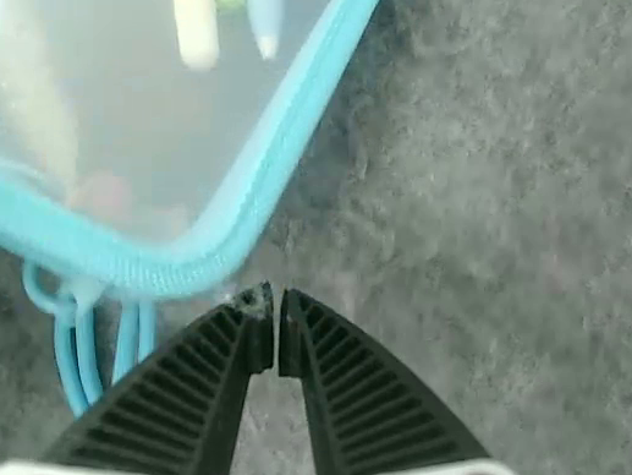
Question: So which is further, the spot at <150, 458> or the spot at <207, 94>? Reply in plain English.
Answer: The spot at <207, 94>.

Question: the camera and the spot at <405, 168> more than 100 mm apart? Yes or no?
Answer: Yes

Question: I want to know how far the spot at <180, 118> is from the camera. Reply in plain English.
Answer: The camera is 192 mm from the spot at <180, 118>.

Question: The spot at <40, 381> — depth? Reply in plain English.
Answer: I'd estimate 194 mm.

Question: Distance of the spot at <180, 118> relative to the spot at <150, 458>? Reply in plain English.
Answer: approx 135 mm

Question: Depth reading at the spot at <133, 316>? Reply in plain English.
Answer: The depth is 194 mm.

Question: If you stretched a string from the spot at <40, 381> straight to the spot at <207, 94>, how long would it be? Reply in plain English.
Answer: I get 115 mm.

